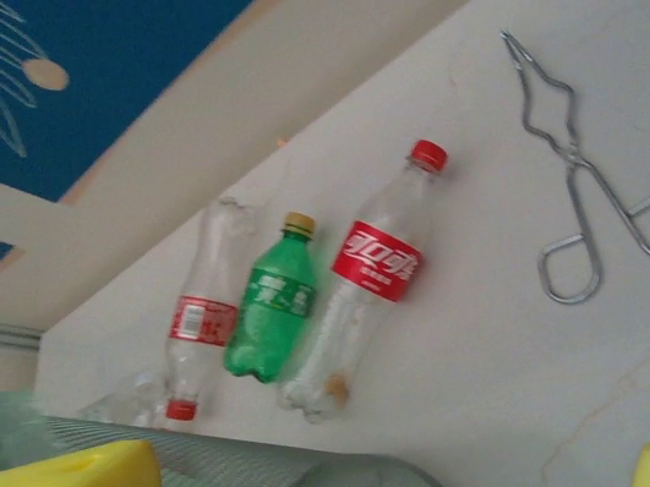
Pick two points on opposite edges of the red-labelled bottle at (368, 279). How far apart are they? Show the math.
Real size ~ 24.3 cm
Endpoints: (304, 415), (434, 143)
Size in the image = sqrt((434 - 304)**2 + (415 - 143)**2) = 301 px
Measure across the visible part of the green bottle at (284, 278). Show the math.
Real size ~ 15.5 cm
Endpoints: (254, 375), (305, 215)
Size in the image = sqrt((305 - 254)**2 + (375 - 215)**2) = 168 px
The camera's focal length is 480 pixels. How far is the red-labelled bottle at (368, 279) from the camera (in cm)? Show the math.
Distance from the camera = focal length * real size / size in the image = 480 * 24.3 / 301 = 38.8 cm
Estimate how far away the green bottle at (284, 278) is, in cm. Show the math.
Distance from the camera = focal length * real size / size in the image = 480 * 15.5 / 168 = 44.3 cm
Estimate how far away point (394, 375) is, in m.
0.396
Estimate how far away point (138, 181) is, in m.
0.614
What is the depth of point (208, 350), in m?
0.501
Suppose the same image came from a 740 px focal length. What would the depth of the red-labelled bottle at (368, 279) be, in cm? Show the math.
Distance from the camera = focal length * real size / size in the image = 740 * 24.3 / 301 = 59.7 cm
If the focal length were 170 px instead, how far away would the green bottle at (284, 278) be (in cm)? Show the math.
Distance from the camera = focal length * real size / size in the image = 170 * 15.5 / 168 = 15.7 cm
